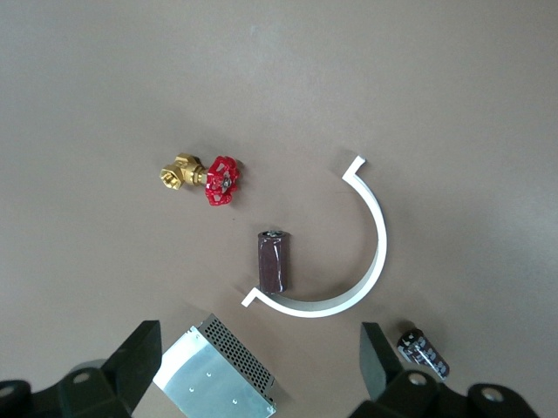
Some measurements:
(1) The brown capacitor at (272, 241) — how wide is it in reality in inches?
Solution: 1.2
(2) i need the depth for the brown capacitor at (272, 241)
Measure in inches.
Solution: 13.6
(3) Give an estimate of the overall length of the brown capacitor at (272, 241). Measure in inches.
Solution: 2.5
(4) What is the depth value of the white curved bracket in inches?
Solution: 14.0
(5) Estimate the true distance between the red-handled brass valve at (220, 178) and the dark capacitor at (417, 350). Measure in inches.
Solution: 9.9
